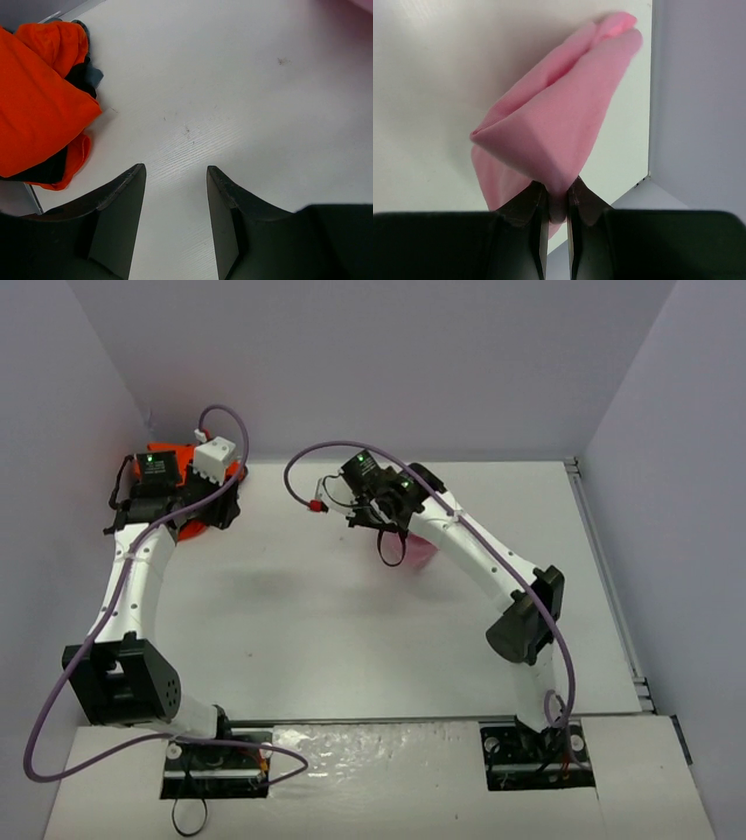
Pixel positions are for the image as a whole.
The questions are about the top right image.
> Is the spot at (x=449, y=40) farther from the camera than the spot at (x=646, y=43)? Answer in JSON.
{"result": false}
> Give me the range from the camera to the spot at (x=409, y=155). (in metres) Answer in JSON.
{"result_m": 0.306}
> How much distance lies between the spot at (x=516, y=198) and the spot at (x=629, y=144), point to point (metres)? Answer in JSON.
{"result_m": 0.547}
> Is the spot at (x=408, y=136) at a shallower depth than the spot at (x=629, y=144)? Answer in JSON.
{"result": true}
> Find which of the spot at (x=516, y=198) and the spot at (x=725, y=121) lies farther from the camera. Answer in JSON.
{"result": "spot at (x=725, y=121)"}
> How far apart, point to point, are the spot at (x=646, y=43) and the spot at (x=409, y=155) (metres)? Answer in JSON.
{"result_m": 0.461}
